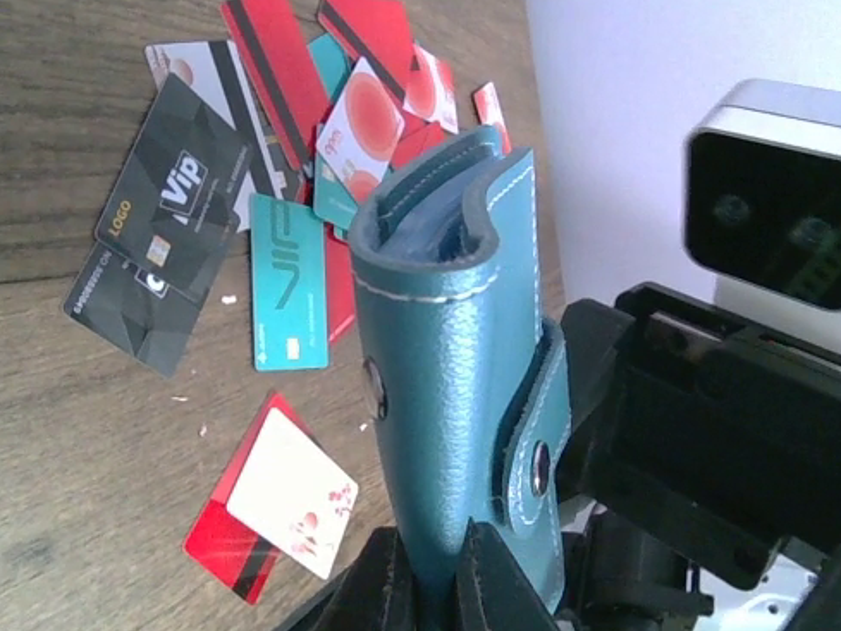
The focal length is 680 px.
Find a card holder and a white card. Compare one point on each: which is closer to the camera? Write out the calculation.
Card holder: pixel (466, 370), depth ≈ 7.3 cm
White card: pixel (294, 499), depth ≈ 33.5 cm
Comparison: 7.3 < 33.5
Closer: card holder
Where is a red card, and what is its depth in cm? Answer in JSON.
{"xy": [260, 19], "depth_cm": 34.1}
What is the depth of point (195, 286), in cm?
29.1
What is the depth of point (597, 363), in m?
0.174
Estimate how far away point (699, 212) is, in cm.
15.6
